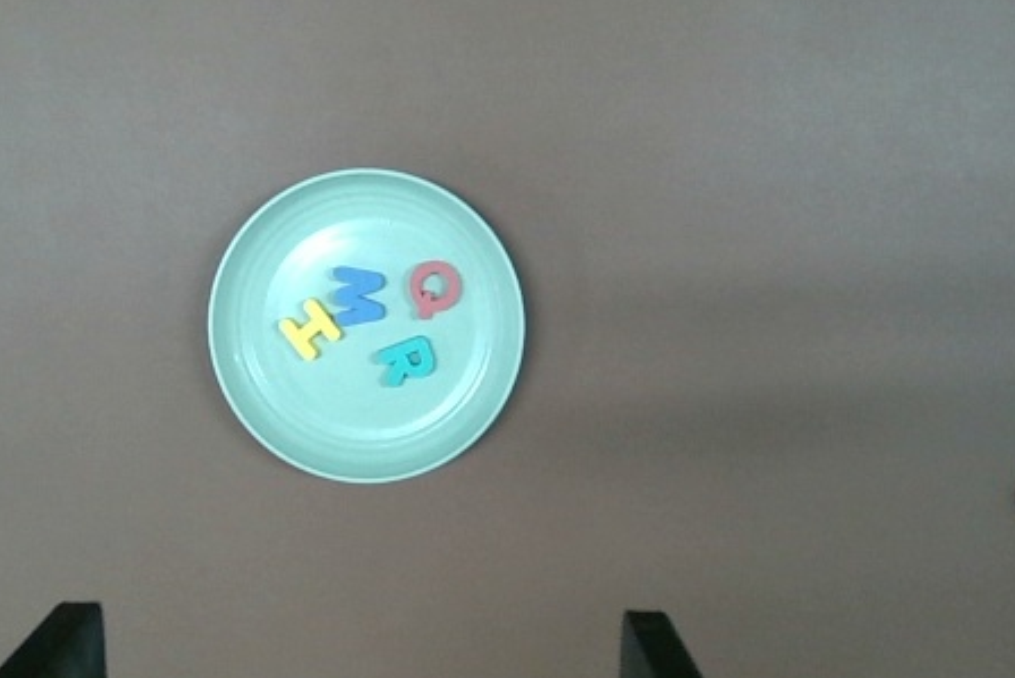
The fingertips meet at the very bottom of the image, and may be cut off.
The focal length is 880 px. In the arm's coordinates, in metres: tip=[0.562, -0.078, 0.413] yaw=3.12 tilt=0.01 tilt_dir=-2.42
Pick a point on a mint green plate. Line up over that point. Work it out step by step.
Mint green plate: pixel (399, 393)
Going straight down, the gripper lands at: (401, 366)
Offset right in the picture ≈ -0.001 m
Offset up in the picture ≈ -0.018 m
Picture right, in the arm's axes = (cos(yaw), sin(yaw)) = (cos(3.12), sin(3.12)) = (-1.000, 0.022)
Picture up, in the arm's axes = (-sin(yaw), cos(yaw)) = (-0.022, -1.000)
Move = offset right × picture right + offset up × picture up = -0.001 × (-1.000, 0.022) + (-0.018) × (-0.022, -1.000) = (0.001, 0.018) m
New position = tip + move = (0.562, -0.078) + (0.001, 0.018) = (0.563, -0.060) m
Length of the move = √(0.001² + 0.018²) = 0.018 m
Already lined up (within 0.02 m)? 0.018 < 0.02, so yes
